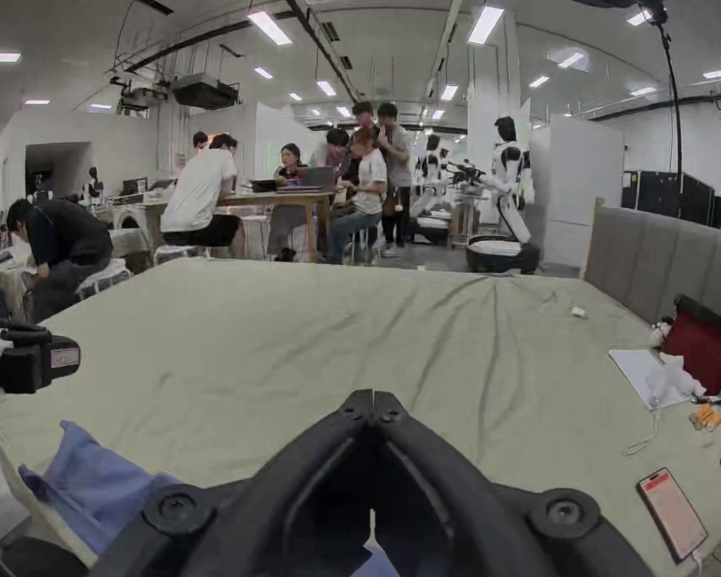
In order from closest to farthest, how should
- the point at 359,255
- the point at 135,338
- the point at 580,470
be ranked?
1. the point at 580,470
2. the point at 135,338
3. the point at 359,255

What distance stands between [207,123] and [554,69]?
29.829 ft

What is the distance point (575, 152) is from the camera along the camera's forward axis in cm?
218.2

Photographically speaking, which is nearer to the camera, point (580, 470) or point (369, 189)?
point (580, 470)

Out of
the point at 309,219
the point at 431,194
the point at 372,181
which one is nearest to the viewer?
the point at 309,219

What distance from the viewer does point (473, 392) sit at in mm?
448

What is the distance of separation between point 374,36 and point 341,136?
531.2 cm

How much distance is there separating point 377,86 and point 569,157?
22.580 ft

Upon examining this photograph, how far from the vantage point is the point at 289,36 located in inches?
128.35

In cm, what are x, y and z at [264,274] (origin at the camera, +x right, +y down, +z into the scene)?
(-37.5, -5.1, 104.8)

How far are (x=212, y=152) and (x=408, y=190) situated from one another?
197.0cm

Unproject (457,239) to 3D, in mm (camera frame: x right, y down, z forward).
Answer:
(1400, -701, 3841)

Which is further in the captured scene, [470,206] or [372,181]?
[470,206]

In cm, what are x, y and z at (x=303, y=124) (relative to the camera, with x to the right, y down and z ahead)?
(-175.1, -479.6, 722.5)

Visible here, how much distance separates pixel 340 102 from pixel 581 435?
866.2 centimetres

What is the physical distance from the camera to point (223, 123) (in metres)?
5.928

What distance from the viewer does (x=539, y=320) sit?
2.237 ft

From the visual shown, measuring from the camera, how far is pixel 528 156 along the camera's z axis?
204.3 centimetres

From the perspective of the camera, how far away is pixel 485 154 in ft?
16.107

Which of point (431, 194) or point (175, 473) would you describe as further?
point (431, 194)

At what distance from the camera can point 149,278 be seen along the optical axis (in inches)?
38.62

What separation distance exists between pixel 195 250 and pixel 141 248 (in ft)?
1.949

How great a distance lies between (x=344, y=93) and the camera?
6677 mm
